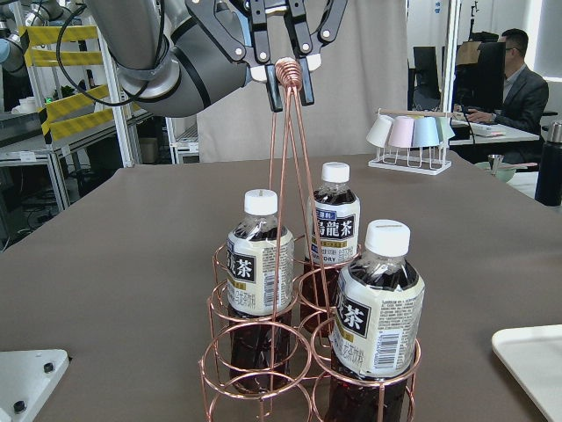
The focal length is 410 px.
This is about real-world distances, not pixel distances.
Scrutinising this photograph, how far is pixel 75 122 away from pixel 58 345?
6.961 ft

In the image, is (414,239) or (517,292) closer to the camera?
(517,292)

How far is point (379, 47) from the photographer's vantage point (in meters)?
1.925

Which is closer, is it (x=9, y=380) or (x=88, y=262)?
(x=9, y=380)

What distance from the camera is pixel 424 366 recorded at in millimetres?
483

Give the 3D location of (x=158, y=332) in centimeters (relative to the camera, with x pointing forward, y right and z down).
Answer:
(57.2, -17.4, 17.3)

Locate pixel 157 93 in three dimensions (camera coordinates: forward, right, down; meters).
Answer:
(0.495, -0.152, -0.141)

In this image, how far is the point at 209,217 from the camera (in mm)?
983

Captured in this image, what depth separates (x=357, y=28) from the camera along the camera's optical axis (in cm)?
190.6

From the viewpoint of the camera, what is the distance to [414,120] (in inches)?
47.29

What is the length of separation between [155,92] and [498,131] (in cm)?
221.1

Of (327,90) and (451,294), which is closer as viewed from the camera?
(451,294)

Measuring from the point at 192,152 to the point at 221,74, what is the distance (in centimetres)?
164.1

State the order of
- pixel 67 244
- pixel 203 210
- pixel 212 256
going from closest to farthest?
pixel 212 256, pixel 67 244, pixel 203 210

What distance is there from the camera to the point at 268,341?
1.379ft

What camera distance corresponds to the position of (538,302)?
1.930 feet

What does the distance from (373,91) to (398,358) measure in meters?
1.841

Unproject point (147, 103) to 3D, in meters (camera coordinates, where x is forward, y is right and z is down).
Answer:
(0.508, -0.168, -0.133)

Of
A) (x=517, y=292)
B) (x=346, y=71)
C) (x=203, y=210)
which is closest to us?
(x=517, y=292)

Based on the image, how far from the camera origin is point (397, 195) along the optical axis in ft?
3.452

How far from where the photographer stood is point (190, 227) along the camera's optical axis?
3.051 feet

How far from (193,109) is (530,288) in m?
0.570

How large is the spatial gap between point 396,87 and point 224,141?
892mm
